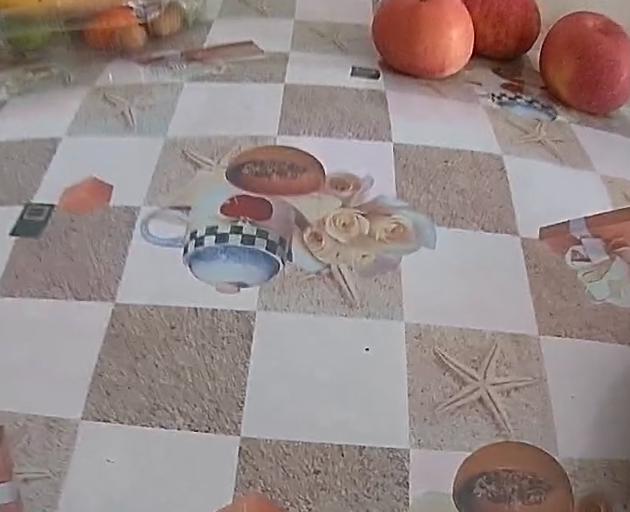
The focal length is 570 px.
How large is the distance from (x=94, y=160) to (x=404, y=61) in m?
0.218

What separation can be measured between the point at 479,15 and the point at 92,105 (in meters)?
0.293

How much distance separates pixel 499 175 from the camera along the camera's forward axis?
321 millimetres

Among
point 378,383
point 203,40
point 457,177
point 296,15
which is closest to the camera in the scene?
point 378,383

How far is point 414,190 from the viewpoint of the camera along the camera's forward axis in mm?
311

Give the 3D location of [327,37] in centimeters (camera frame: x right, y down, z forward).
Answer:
(1.3, -17.9, 44.2)

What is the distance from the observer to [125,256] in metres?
0.271

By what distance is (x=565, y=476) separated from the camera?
0.209 m

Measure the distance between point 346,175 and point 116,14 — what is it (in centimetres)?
22.7

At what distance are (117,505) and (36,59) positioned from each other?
0.383 meters

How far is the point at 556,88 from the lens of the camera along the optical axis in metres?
0.392

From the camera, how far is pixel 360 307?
26.0cm

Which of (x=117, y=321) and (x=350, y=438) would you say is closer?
(x=350, y=438)

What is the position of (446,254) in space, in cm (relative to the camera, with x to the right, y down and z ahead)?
(6.6, -0.2, 28.4)

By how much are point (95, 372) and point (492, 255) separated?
0.201 m

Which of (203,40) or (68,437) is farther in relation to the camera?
(203,40)

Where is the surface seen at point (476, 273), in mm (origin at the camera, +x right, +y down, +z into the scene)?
(80, 7, 278)

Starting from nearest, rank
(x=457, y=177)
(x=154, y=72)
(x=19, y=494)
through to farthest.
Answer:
(x=19, y=494), (x=457, y=177), (x=154, y=72)

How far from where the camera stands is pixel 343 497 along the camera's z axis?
0.199 meters

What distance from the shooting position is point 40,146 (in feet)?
1.074

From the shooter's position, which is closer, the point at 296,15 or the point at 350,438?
the point at 350,438

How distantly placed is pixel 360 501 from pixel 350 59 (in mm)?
322

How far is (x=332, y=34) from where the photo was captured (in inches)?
17.50
